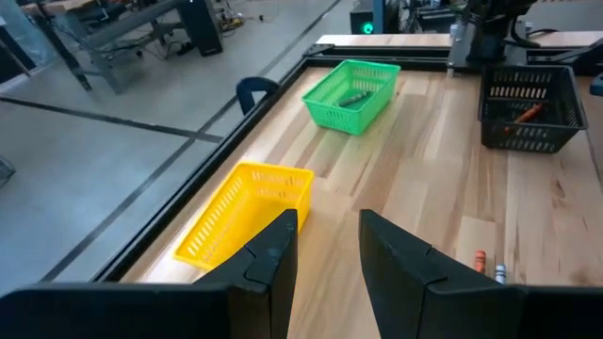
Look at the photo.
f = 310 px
- the yellow bin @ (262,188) L/R of the jaws: left
- gripper approach distance the yellow bin: 11.4 inches
